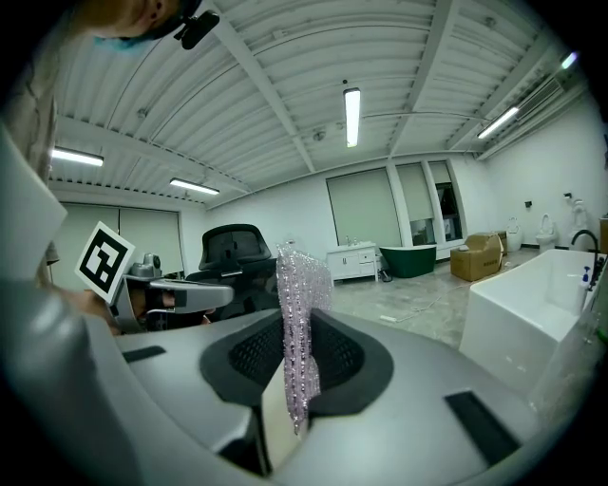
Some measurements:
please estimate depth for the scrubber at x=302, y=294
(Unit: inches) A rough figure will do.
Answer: Around 4 in
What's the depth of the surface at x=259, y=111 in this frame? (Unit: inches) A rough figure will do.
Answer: Around 59 in
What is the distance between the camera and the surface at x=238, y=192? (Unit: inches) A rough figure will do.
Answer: Around 150 in
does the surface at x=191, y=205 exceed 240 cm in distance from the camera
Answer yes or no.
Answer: Yes
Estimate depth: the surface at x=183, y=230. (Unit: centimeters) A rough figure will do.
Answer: Around 343 cm
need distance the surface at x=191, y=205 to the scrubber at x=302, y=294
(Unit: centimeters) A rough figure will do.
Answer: Around 502 cm
